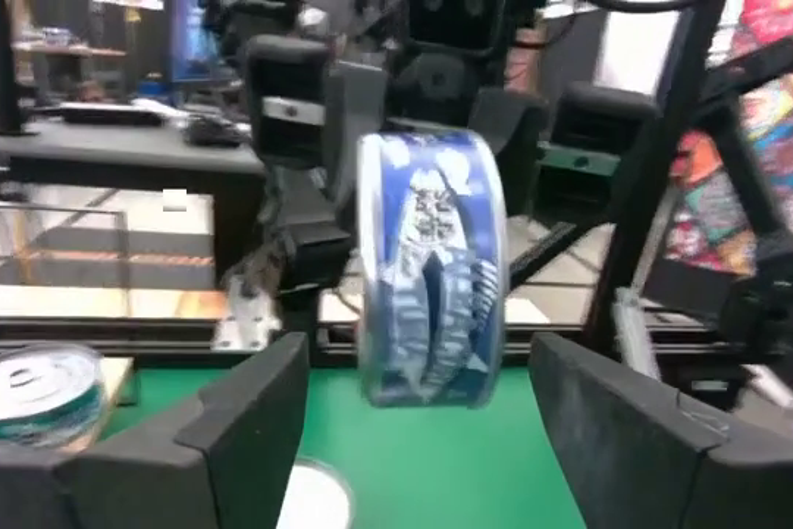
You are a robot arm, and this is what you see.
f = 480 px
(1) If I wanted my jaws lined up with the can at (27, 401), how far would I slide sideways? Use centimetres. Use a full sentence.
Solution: The lateral offset of the can at (27, 401) from the gripper fingertips is 23.9 cm left.
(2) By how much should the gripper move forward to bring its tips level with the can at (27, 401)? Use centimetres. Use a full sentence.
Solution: The fingertips would draw even with the can at (27, 401) after a forward move of 16.1 cm.
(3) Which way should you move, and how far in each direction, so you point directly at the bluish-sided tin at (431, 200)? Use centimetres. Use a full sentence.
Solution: The planar move that aligns the end effector with the bluish-sided tin at (431, 200) is 0.2 cm right and 3.2 cm up.
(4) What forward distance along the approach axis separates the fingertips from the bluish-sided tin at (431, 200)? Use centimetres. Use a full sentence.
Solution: The bluish-sided tin at (431, 200) lies ahead of the gripper tips, along the gripper axis, by 1.7 cm.
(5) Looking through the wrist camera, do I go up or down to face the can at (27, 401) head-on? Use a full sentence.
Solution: To point straight at the can at (27, 401), the robot's hand shifts in its camera picture down.
